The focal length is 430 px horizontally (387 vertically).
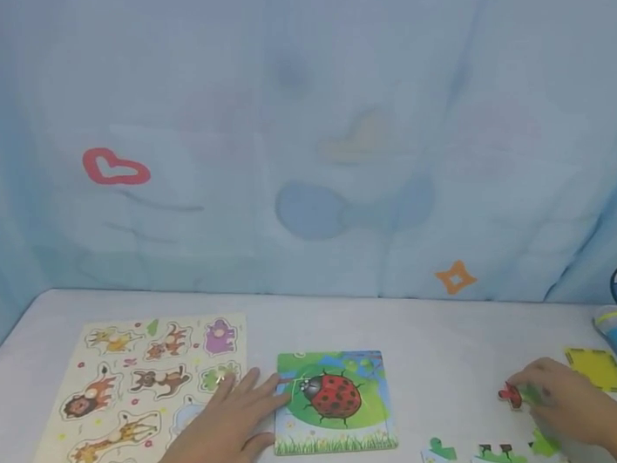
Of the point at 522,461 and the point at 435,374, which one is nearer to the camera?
the point at 522,461

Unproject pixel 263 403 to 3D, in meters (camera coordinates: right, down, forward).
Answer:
(-0.053, 0.234, 0.530)

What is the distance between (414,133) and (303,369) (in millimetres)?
377

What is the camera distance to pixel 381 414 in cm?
53.9

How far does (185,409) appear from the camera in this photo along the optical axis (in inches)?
21.41

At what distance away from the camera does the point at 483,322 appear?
2.232 feet

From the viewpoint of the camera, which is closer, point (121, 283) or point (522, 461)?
point (522, 461)

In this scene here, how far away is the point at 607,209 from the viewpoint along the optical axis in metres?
0.564

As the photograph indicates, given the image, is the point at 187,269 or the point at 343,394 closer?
the point at 343,394

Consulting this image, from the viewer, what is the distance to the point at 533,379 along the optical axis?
533 mm

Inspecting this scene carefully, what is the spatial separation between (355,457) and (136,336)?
34.8 cm

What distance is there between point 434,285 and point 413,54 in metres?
0.412

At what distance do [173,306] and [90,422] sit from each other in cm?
20.3

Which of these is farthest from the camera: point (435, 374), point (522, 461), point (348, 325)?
point (348, 325)

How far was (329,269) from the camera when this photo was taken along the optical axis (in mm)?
669

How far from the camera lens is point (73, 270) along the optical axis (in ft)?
2.157

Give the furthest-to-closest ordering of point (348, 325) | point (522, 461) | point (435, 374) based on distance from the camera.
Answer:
point (348, 325)
point (435, 374)
point (522, 461)

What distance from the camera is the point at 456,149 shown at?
19.41 inches

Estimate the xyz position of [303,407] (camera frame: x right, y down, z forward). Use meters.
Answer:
(-0.006, 0.250, 0.547)

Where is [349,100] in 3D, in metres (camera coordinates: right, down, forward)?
(0.043, -0.150, 0.443)

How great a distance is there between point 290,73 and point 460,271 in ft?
1.346

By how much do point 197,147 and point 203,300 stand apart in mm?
305

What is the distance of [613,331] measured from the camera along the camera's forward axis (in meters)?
0.630
